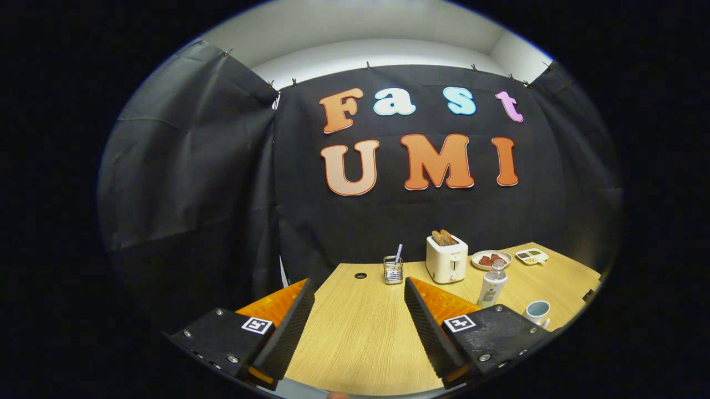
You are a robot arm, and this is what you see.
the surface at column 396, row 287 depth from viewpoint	0.570 meters
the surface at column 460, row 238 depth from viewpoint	0.794 meters
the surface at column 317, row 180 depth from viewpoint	0.898 meters
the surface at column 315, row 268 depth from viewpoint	0.929 meters
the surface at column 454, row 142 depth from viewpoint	0.770 meters
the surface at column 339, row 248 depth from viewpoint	0.900 meters
